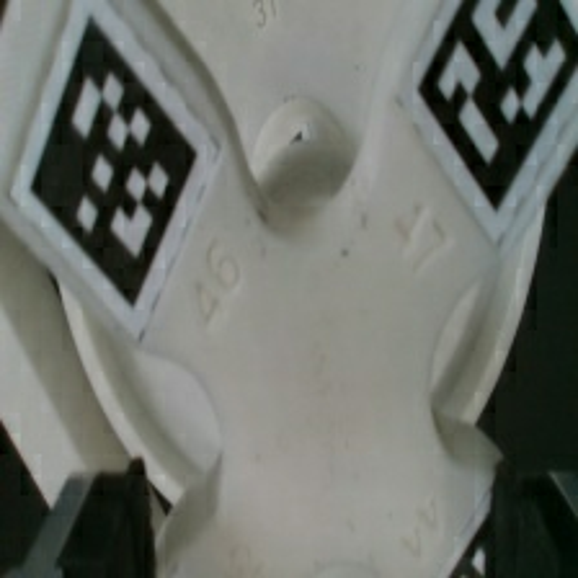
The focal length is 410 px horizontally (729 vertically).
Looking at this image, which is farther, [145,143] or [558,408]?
[558,408]

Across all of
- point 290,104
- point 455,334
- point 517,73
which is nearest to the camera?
point 517,73

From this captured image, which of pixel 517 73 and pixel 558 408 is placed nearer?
pixel 517 73

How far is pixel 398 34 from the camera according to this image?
0.068m

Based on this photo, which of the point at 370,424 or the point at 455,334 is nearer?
the point at 370,424

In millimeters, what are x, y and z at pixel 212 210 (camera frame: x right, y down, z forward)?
(-14, -7, 72)

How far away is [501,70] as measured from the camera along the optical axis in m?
0.068

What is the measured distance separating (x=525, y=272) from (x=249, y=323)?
0.502 feet

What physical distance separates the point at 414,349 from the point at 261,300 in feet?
0.096

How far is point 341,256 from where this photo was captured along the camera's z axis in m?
0.074

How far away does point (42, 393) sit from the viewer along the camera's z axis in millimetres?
169

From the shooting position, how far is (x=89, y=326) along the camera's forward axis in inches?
7.09

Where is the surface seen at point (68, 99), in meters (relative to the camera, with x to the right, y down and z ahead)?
(-0.037, -0.017, 0.068)

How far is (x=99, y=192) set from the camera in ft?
0.233

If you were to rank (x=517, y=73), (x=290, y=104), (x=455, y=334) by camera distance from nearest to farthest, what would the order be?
(x=517, y=73)
(x=290, y=104)
(x=455, y=334)

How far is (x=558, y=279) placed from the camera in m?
0.199

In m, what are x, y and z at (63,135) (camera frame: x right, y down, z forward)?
(-0.039, -0.014, 0.069)

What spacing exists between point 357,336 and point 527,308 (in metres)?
0.162

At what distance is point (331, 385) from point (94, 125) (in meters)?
0.049

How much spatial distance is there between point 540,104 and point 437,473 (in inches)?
1.68

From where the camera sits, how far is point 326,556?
8.5cm

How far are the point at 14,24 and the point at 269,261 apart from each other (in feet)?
0.153

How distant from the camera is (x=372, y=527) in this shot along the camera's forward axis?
8.4 cm
